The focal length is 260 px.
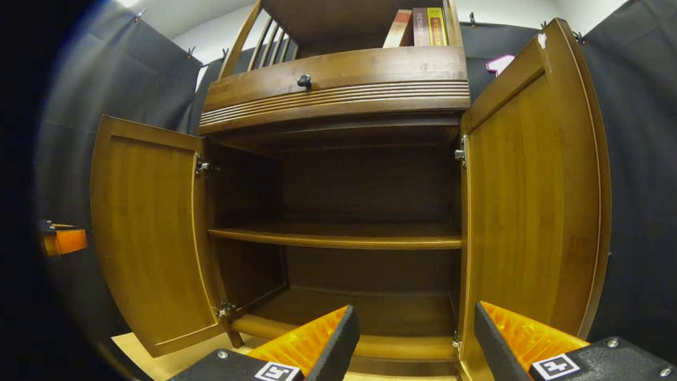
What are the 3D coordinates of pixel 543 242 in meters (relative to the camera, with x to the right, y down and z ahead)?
(0.151, 0.047, 0.145)

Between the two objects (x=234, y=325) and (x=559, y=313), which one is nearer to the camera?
(x=559, y=313)

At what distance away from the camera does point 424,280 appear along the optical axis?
0.73m

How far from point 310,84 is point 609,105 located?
1111 mm

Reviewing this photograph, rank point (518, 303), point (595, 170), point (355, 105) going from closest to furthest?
point (595, 170)
point (518, 303)
point (355, 105)

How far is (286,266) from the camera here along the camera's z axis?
2.919 feet

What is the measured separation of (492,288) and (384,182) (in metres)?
0.54

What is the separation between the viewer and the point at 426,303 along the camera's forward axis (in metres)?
0.66

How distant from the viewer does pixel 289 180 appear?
87.7cm

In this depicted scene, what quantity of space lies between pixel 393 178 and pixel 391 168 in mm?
34

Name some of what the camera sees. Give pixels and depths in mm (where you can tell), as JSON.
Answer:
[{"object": "cabinet", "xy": [339, 100], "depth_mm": 435}, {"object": "dark knob", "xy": [304, 82], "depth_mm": 442}, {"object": "bare shelf", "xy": [339, 237]}]

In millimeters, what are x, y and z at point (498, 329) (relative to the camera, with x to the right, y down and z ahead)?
(74, 82, 94)

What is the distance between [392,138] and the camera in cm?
57.4

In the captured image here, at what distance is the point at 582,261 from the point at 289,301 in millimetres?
791

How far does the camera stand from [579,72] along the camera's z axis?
85mm

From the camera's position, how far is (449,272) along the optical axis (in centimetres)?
70.2

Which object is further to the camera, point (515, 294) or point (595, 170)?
point (515, 294)

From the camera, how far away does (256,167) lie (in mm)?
759
